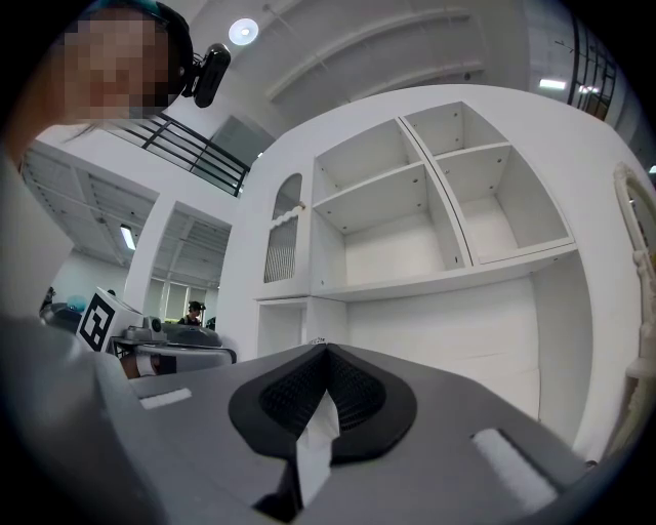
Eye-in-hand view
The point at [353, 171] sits 0.73 m from the camera.
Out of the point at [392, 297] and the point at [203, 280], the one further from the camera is the point at [203, 280].
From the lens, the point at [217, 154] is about 1.98 m away.
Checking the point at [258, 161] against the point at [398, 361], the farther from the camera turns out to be the point at [258, 161].
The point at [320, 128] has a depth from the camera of 1.31 m.
